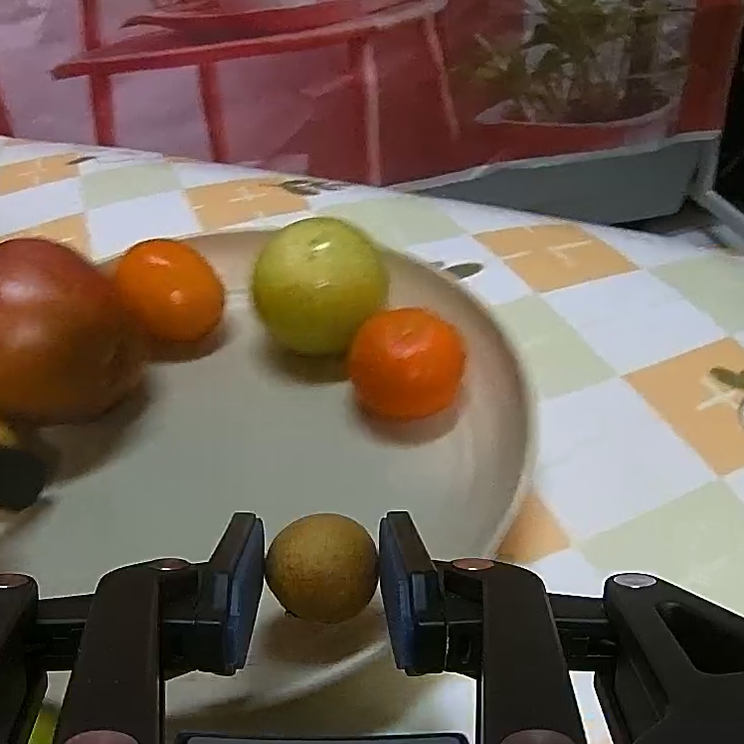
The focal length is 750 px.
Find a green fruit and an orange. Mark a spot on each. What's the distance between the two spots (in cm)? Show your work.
Green fruit: pixel (318, 279), depth ≈ 24.2 cm
Orange: pixel (407, 356), depth ≈ 22.3 cm
Difference in the image plane ≈ 3.7 cm
Depth difference = 24.2 − 22.3 = 1.9 cm
Distance = √(difference in the image plane² + depth difference²) = √(3.7² + 1.9²) = 4.2 cm
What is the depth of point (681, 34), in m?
0.916
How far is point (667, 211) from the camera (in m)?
1.147
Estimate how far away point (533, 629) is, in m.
0.080
